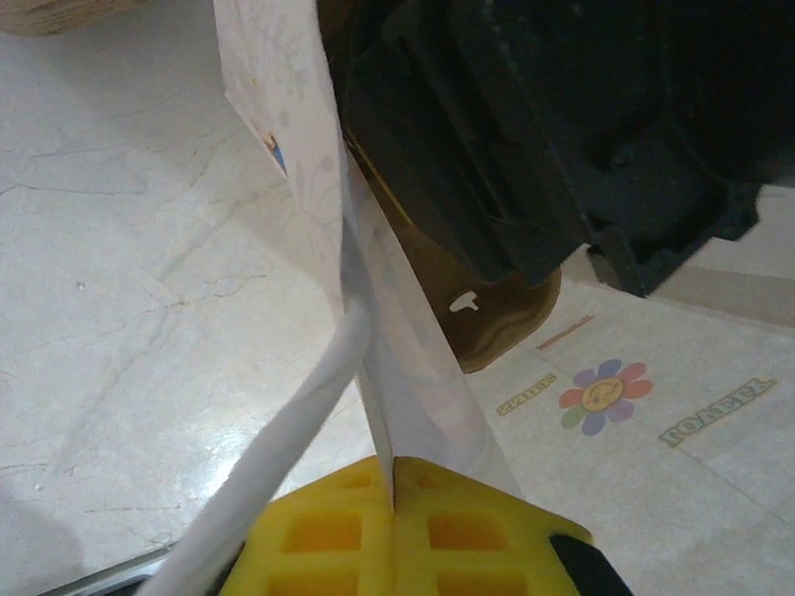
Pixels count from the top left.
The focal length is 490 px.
fingers to the word at (688, 427) how far
I need it in inches. No need to be exact. Number only.
=> 5
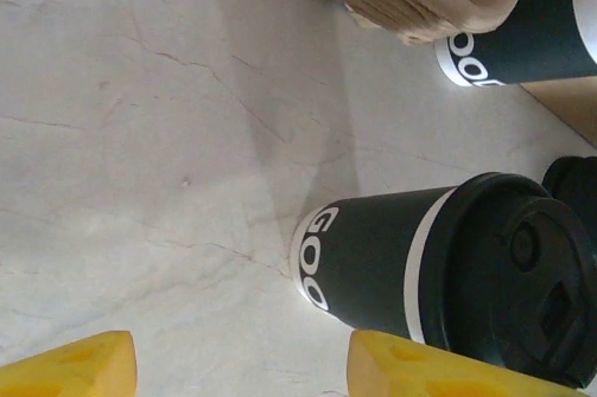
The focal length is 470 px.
fingers to the round black lid at (512, 298) how far
I need it in inches. No need to be exact. Number only.
=> 4
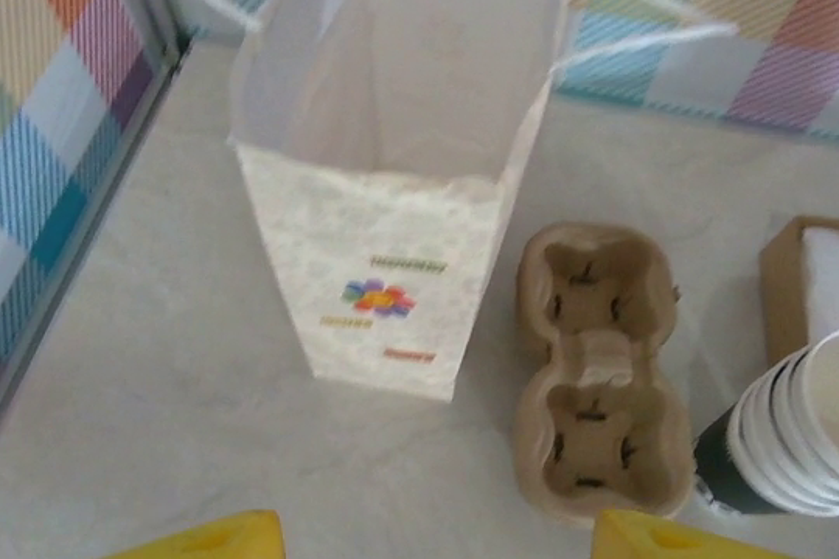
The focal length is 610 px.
fingers to the bag at (390, 81) how far
I need it in inches. No need to be exact. Number only.
=> 17
